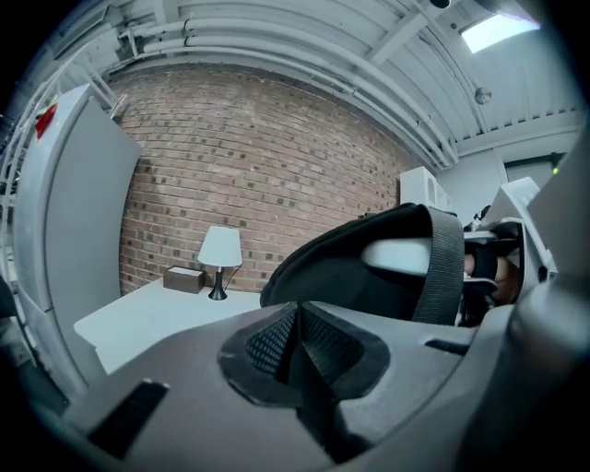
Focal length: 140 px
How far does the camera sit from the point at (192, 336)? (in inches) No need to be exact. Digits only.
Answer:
2
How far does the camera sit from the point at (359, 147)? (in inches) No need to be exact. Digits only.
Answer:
42
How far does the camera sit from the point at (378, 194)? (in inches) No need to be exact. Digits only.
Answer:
44
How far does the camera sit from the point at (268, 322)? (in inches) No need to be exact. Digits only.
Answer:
3
